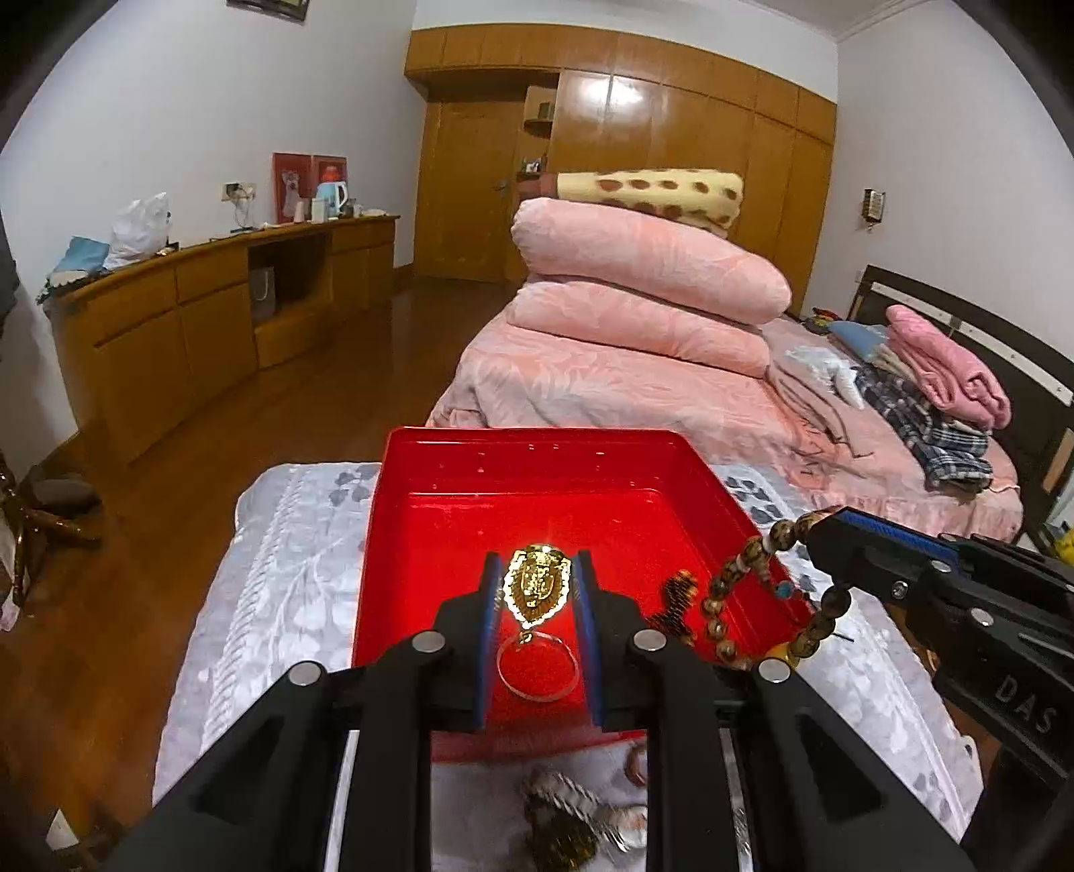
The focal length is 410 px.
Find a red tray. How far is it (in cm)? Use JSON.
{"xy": [636, 498], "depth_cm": 37.5}
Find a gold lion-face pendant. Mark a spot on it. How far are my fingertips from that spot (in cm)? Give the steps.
Where the fingertips would meet: pixel (536, 564), depth: about 13.1 cm
Gold lion-face pendant: pixel (538, 570), depth: about 11.8 cm
Ahead = object depth - fingertip depth = 11.8 - 13.1 = -1.3 cm
Right of the fingertips: about 0.1 cm
Down from the fingertips: about -0.2 cm
Distance = sqrt(ahead^2 + right^2 + down^2) = sqrt((-1.3)^2 + 0.1^2 + (-0.2)^2) = 1.3 cm
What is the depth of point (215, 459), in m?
1.035
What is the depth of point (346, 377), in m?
1.596
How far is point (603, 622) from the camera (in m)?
0.086
